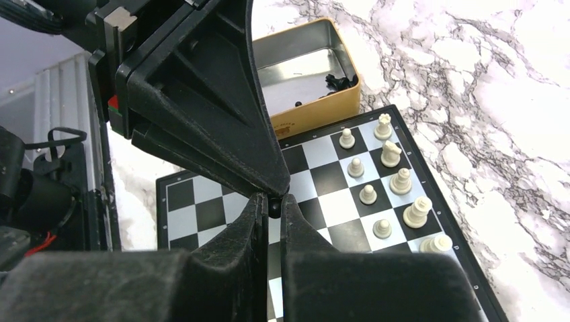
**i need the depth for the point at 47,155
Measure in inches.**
15.9

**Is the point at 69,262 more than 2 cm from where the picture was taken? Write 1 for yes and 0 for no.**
1

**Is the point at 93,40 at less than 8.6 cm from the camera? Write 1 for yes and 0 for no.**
0

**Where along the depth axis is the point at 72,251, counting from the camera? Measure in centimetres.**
33.2

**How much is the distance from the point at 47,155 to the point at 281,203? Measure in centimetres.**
42.8

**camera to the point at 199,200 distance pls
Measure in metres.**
0.313

